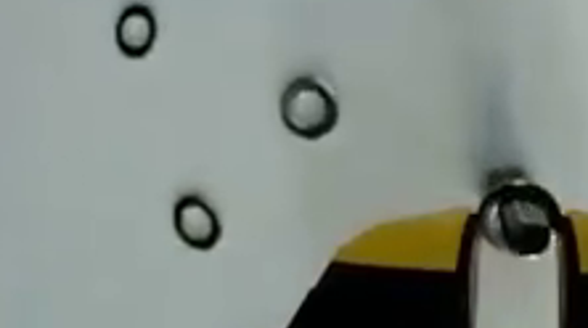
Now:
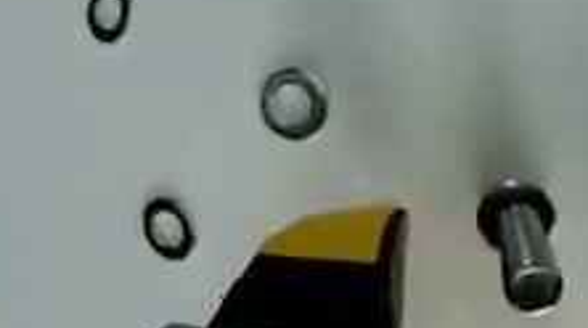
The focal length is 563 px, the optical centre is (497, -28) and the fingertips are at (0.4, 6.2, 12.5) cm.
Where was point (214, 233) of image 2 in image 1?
[237, 223]
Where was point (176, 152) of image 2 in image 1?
[202, 152]
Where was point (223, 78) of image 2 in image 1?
[244, 86]
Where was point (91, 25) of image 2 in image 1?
[119, 42]
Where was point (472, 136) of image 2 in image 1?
[468, 135]
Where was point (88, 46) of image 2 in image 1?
[116, 61]
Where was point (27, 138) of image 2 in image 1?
[57, 147]
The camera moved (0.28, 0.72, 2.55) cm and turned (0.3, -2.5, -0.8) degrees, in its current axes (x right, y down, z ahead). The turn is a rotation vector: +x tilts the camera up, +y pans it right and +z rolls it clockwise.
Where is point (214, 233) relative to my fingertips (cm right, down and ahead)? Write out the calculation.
Same point in image 1: (237, 223)
Lens distortion: too large to triangulate
Depth by eye: about 13.4 cm
Right of the camera: about -8.1 cm
Down from the camera: about 7.5 cm
Offset = (right, down, depth) - fingertips = (-8.1, 7.5, 13.4) - (0.4, 6.2, 12.5) = (-8.5, 1.3, 0.9) cm
Between the fingers? no
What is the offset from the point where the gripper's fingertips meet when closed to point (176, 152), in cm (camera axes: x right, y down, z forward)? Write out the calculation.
Same point in image 1: (202, 152)
Lens distortion: too large to triangulate
Depth by eye: about 13.9 cm
Right of the camera: about -9.4 cm
Down from the camera: about 5.3 cm
Offset = (right, down, depth) - fingertips = (-9.4, 5.3, 13.9) - (0.4, 6.2, 12.5) = (-9.8, -0.9, 1.4) cm
Between the fingers? no
